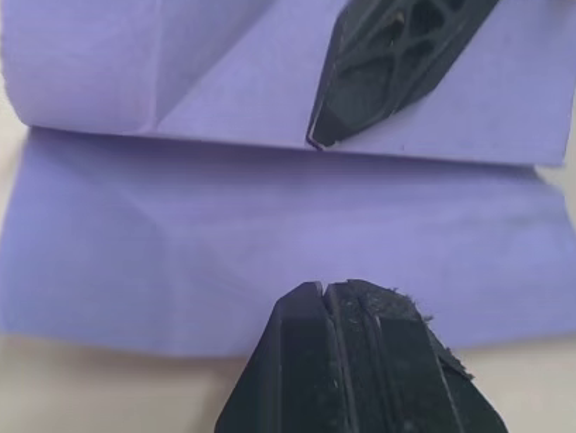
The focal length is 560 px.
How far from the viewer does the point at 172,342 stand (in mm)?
98

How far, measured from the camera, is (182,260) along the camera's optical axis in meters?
0.110

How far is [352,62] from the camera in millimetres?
115

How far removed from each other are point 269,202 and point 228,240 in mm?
15

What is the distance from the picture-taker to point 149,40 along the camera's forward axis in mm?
104

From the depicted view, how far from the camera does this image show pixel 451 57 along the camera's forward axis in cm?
12.2

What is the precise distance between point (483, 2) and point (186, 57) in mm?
64

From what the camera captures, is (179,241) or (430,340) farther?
(179,241)

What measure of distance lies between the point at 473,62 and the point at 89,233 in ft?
0.305

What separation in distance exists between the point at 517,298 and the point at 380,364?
0.073 metres

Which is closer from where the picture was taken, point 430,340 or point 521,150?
point 430,340

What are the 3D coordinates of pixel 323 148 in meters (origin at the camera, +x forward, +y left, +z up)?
(0.122, -0.008, 0.015)

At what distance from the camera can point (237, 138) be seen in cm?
11.7

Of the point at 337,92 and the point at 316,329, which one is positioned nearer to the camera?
the point at 316,329

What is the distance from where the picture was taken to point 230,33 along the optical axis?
0.111m

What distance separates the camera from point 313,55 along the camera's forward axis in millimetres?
116

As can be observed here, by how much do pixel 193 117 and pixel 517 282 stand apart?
8.2 cm

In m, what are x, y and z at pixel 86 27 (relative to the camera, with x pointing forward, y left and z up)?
(0.100, 0.036, 0.033)

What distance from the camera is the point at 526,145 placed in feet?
0.457

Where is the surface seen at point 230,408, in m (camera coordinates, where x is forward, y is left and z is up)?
(0.066, 0.007, -0.023)

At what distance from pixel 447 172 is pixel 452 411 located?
9.1cm
